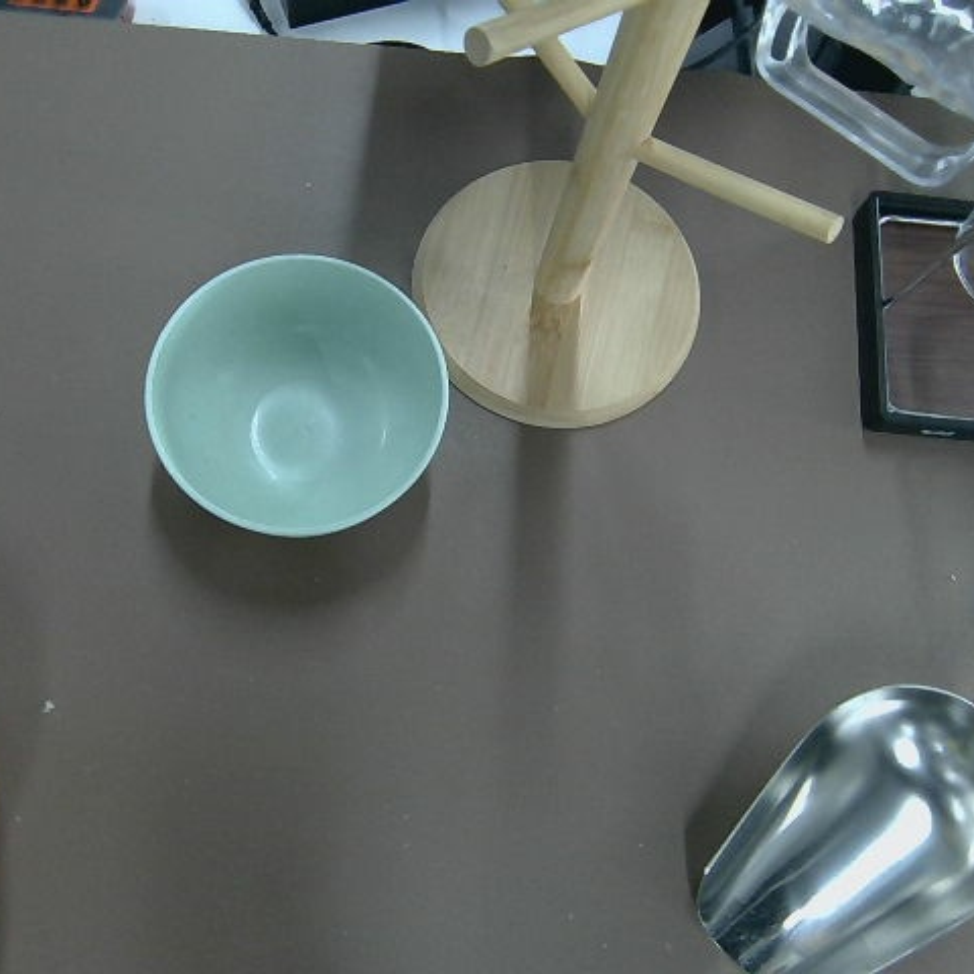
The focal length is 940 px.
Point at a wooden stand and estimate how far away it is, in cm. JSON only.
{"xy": [554, 279], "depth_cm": 45.9}
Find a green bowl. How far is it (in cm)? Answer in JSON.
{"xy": [299, 384], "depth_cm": 46.7}
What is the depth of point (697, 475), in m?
0.470
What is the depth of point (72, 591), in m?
0.445
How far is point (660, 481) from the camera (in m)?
0.469
